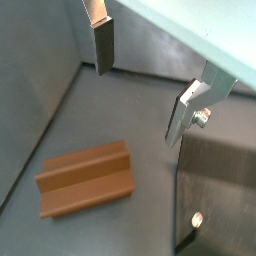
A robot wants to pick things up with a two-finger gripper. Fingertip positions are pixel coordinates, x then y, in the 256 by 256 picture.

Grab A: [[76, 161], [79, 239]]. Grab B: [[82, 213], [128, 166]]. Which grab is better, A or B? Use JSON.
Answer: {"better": "A", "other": "slips"}

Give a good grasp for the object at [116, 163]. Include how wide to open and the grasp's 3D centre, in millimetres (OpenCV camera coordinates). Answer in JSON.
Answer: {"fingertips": [[93, 153], [110, 235]], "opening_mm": 80, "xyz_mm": [-29, 54, 185]}

